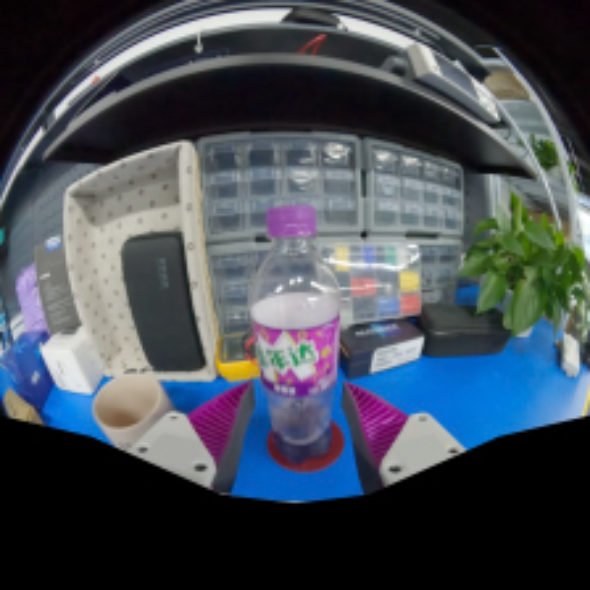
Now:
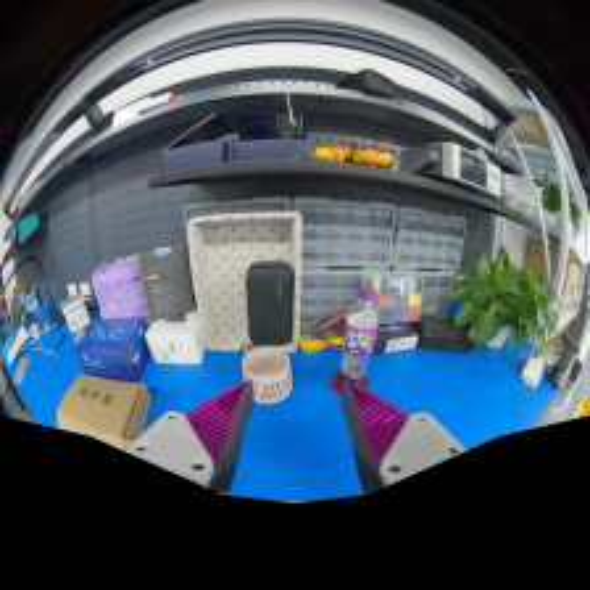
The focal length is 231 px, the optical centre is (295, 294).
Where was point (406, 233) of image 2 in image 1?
[381, 177]
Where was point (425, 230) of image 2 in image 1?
[408, 175]
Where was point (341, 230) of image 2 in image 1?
[273, 176]
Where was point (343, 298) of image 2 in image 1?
hidden
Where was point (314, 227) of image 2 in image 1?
[229, 175]
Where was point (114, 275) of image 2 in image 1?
[25, 278]
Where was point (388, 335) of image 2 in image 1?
[374, 342]
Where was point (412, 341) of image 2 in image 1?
[414, 346]
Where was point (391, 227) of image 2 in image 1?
[355, 169]
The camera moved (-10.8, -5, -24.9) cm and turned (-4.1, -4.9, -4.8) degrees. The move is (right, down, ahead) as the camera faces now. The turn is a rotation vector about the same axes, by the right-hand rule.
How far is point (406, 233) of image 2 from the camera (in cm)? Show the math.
In image 1: (381, 177)
Lens distortion: too large to triangulate
Estimated depth: about 57.9 cm
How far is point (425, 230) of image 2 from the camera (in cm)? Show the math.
In image 1: (408, 175)
Lens distortion: too large to triangulate
Estimated depth: about 57.7 cm
